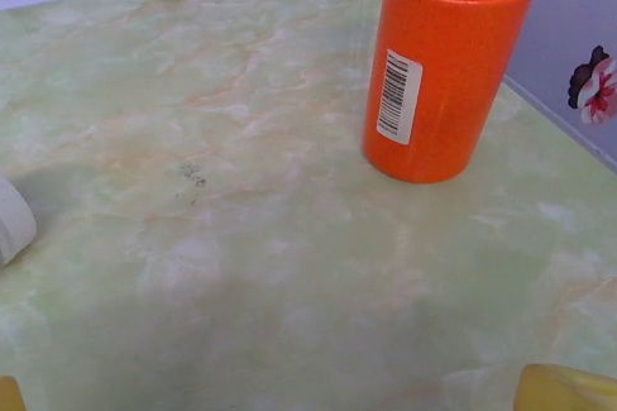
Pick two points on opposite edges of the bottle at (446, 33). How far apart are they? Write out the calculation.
Actual size ≈ 5.0 cm
Edges: (379, 20), (513, 47)
Size in the image = sqrt((513 - 379)^2 + (47 - 20)^2) = 137 px
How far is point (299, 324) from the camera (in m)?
0.181
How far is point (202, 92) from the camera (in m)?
0.281
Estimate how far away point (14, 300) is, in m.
0.191
